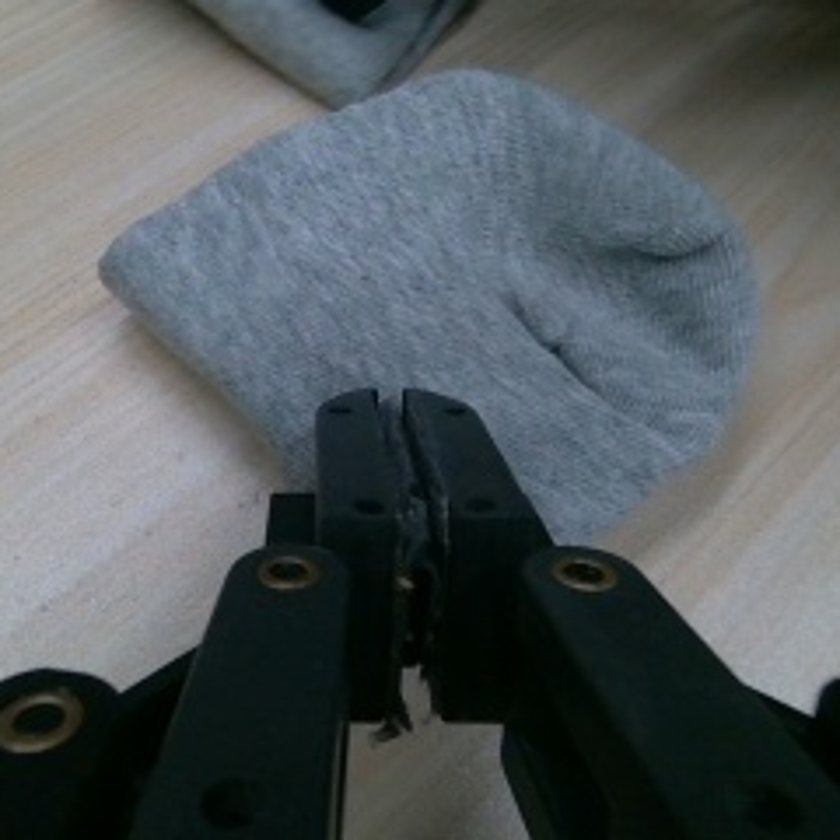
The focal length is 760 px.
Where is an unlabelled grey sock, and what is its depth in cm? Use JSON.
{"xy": [453, 243], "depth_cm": 11.1}
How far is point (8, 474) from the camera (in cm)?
12.0
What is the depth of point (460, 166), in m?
0.11
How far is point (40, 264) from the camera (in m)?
0.14
